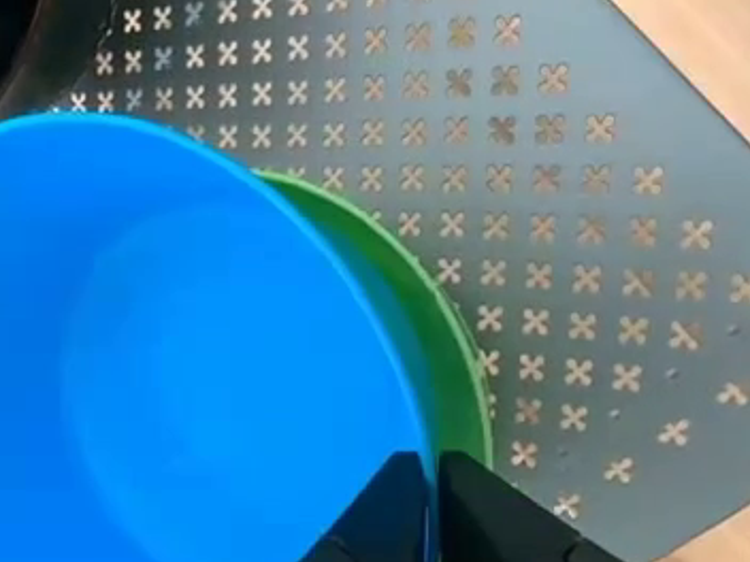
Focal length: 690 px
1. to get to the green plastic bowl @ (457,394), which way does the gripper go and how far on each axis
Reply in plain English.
0.3 inches to the right, 0.2 inches up and 1.2 inches forward.
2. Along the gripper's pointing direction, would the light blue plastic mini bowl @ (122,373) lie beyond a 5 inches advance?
No
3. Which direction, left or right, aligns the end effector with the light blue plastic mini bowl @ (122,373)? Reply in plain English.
Going by the photo, left.
